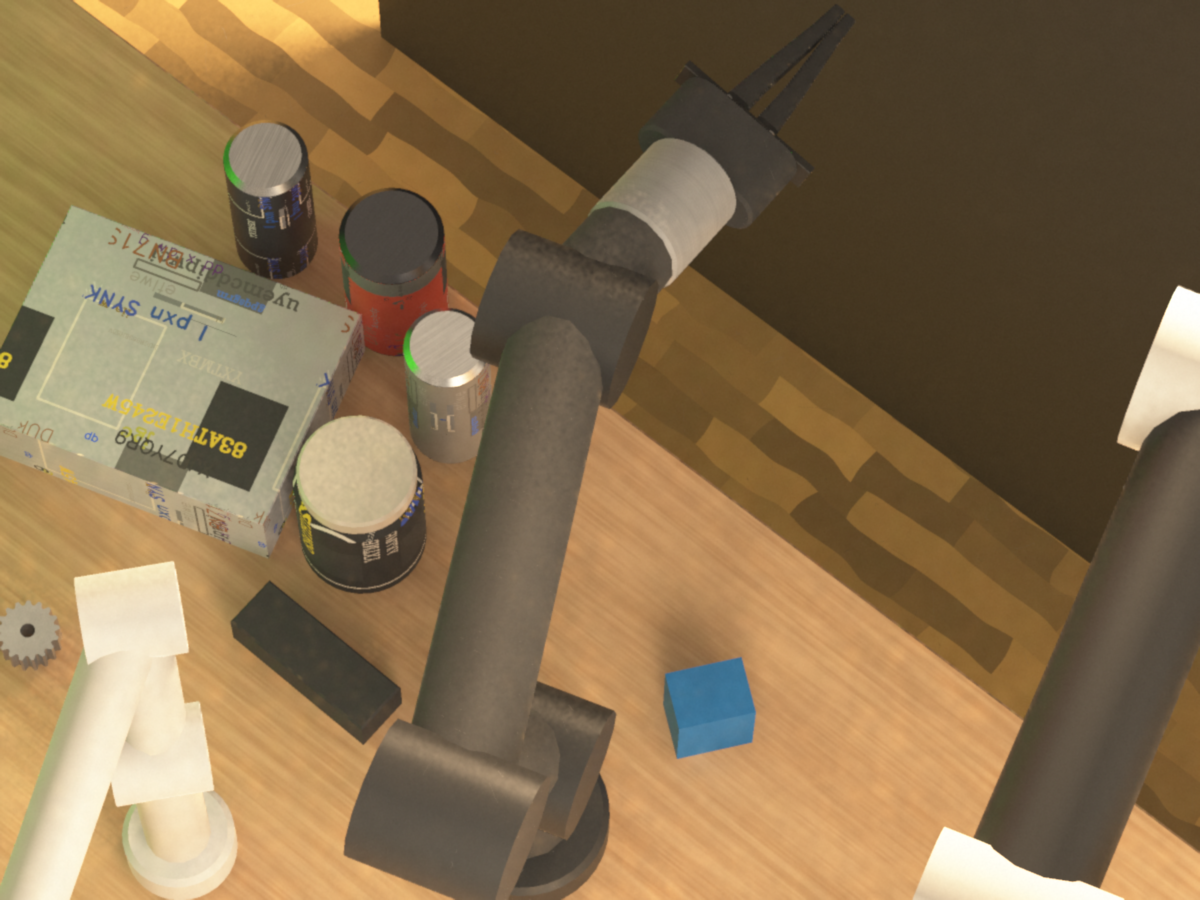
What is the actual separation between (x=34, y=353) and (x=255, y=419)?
0.147 m

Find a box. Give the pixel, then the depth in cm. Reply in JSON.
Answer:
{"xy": [171, 379], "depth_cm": 289.5}

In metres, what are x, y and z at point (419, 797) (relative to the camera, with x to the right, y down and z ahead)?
(-0.097, 0.187, 2.479)

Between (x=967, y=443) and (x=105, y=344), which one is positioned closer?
(x=105, y=344)

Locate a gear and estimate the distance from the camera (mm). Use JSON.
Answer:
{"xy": [32, 645], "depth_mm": 2870}

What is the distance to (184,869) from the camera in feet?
9.189

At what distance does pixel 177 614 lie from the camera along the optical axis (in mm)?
2584

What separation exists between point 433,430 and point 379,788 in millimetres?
450

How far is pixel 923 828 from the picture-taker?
2.851 metres

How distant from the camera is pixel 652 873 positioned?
2839 mm

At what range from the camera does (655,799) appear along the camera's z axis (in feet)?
9.372

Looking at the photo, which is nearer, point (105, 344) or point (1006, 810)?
point (1006, 810)

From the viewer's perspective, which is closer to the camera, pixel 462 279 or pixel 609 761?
pixel 609 761

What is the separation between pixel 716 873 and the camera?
2839 mm

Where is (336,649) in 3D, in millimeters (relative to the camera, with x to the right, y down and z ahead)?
(-163, 124, 2858)

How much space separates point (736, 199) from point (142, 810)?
515mm

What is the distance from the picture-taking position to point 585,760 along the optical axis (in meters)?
2.663

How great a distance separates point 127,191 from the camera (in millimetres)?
3009

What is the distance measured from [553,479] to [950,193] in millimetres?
716
